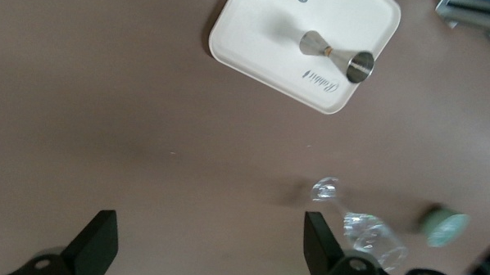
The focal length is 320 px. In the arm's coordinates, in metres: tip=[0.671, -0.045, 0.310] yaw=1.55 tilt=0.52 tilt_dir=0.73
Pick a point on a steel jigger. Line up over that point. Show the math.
Steel jigger: pixel (335, 57)
Where the gripper would land: (136, 62)
Gap right in the image: about 0.265 m
Gap up in the image: about -0.006 m
Image right, in the arm's axes = (cos(yaw), sin(yaw)) = (cos(1.55), sin(1.55)) = (0.021, 1.000)
Image up, in the arm's axes = (-sin(yaw), cos(yaw)) = (-1.000, 0.021)
Move = gap right * image right + gap up * image up = 0.265 * (0.021, 1.000) + (-0.006) * (-1.000, 0.021) = (0.012, 0.265) m
Target = tip + move = (0.671, -0.045) + (0.012, 0.265) = (0.683, 0.220) m
Length of the move = sqrt(0.012^2 + 0.265^2) = 0.265 m
Lined up before the move (within 0.02 m)? 0.265 >= 0.02, so no
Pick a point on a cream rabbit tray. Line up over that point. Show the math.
Cream rabbit tray: pixel (326, 1)
Where the gripper would land: (136, 62)
Gap right in the image: about 0.295 m
Gap up in the image: about 0.060 m
Image right, in the arm's axes = (cos(yaw), sin(yaw)) = (cos(1.55), sin(1.55)) = (0.021, 1.000)
Image up, in the arm's axes = (-sin(yaw), cos(yaw)) = (-1.000, 0.021)
Move = gap right * image right + gap up * image up = 0.295 * (0.021, 1.000) + 0.060 * (-1.000, 0.021) = (-0.054, 0.296) m
Target = tip + move = (0.671, -0.045) + (-0.054, 0.296) = (0.617, 0.251) m
Length of the move = sqrt((-0.054)^2 + 0.296^2) = 0.301 m
Lined up before the move (within 0.02 m)? 0.301 >= 0.02, so no
